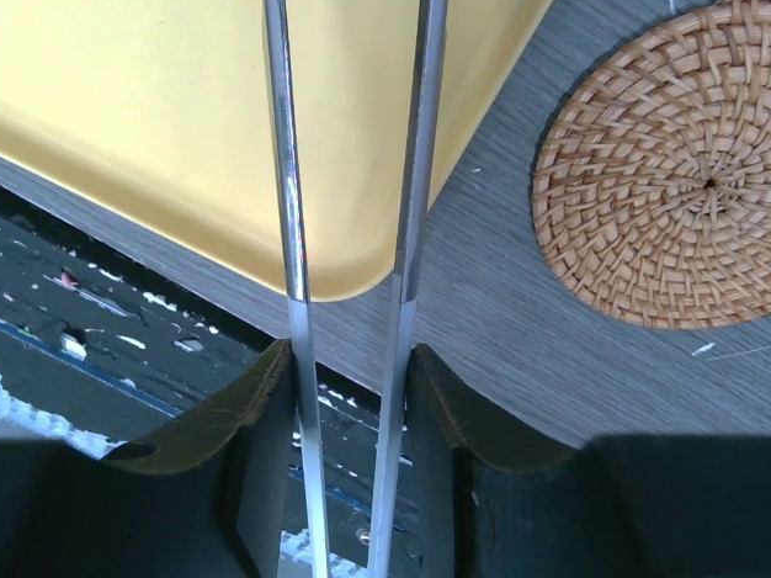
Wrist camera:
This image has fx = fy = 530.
> Trimming one side off the image so that the yellow tray at (x=100, y=81) stays in, which side goes, the right or left?
right
> Would the NumPy slice img[:, :img.shape[1] // 2] include the part of the woven coaster at (x=713, y=186)?
no
